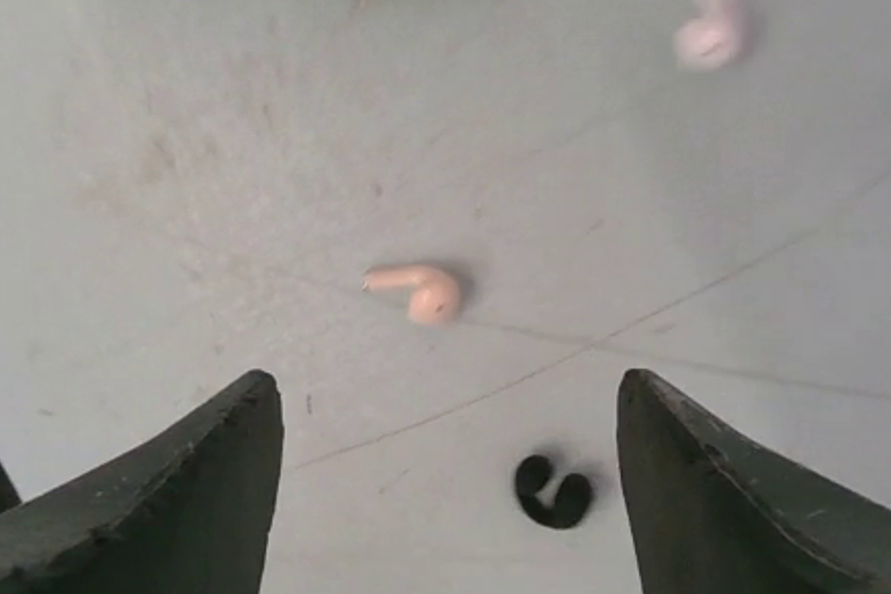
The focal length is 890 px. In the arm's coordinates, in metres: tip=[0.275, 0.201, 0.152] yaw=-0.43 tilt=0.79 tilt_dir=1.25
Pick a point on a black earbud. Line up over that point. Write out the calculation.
Black earbud: at (566, 511)
Spot straight below the gripper: (497, 294)
Error right in the picture: about 0.023 m
Error up in the picture: about -0.069 m
Picture right, in the arm's axes = (cos(yaw), sin(yaw)) = (cos(-0.43), sin(-0.43)) = (0.909, -0.417)
Picture up, in the arm's axes = (-sin(yaw), cos(yaw)) = (0.417, 0.909)
Move = error right * picture right + error up * picture up = 0.023 * (0.909, -0.417) + (-0.069) * (0.417, 0.909) = (-0.008, -0.072) m
New position = tip + move = (0.275, 0.201) + (-0.008, -0.072) = (0.267, 0.129) m
Distance to move = sqrt((-0.008)^2 + (-0.072)^2) = 0.072 m
Lined up to begin with (within 0.02 m)? 0.072 >= 0.02, so no
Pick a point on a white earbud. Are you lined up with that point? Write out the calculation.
White earbud: at (711, 35)
Spot straight below the gripper: (497, 294)
Error right in the picture: about 0.064 m
Error up in the picture: about 0.078 m
Picture right, in the arm's axes = (cos(yaw), sin(yaw)) = (cos(-0.43), sin(-0.43)) = (0.909, -0.417)
Picture up, in the arm's axes = (-sin(yaw), cos(yaw)) = (0.417, 0.909)
Move = error right * picture right + error up * picture up = 0.064 * (0.909, -0.417) + 0.078 * (0.417, 0.909) = (0.091, 0.044) m
New position = tip + move = (0.275, 0.201) + (0.091, 0.044) = (0.366, 0.245) m
Distance to move = sqrt(0.091^2 + 0.044^2) = 0.101 m
Lined up (within 0.02 m)? 0.101 >= 0.02, so no
